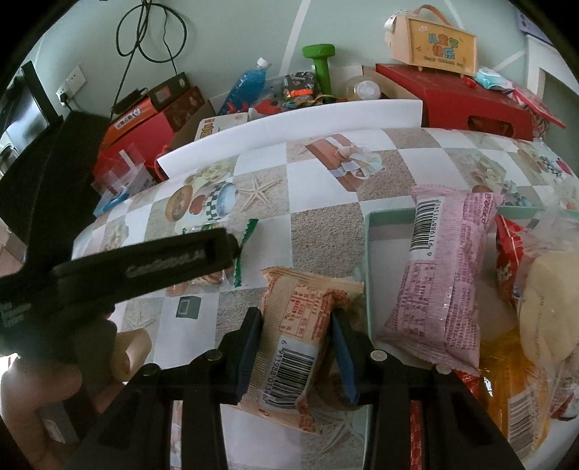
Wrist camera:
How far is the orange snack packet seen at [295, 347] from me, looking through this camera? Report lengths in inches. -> Around 4.1 inches.
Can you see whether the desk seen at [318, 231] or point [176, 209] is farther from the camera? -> Looks like point [176, 209].
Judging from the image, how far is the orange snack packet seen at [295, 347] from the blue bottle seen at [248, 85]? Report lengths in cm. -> 50.9 centimeters or so.
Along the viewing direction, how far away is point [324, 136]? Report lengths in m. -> Close to 0.240 meters.
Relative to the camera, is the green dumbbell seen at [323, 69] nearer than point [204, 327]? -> no
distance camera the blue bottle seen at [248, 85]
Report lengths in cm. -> Depth: 37.7 centimeters.
